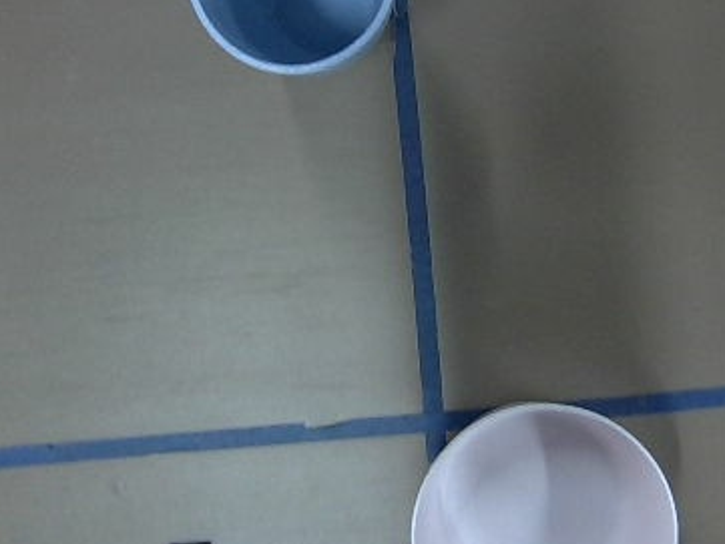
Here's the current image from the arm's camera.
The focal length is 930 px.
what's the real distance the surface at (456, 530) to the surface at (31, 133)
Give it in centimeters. Approx. 28.2 centimeters
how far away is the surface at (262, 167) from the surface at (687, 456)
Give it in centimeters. Approx. 25.2 centimeters
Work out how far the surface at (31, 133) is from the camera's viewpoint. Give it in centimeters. Approx. 45.5 centimeters
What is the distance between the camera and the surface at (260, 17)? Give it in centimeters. Approx. 42.3 centimeters
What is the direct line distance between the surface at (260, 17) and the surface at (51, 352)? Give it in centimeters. Approx. 19.3 centimeters
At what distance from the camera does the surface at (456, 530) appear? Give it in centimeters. Approx. 46.2 centimeters
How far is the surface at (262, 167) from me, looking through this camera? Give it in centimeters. Approx. 45.1 centimeters
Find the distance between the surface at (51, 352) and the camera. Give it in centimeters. Approx. 46.9 centimeters
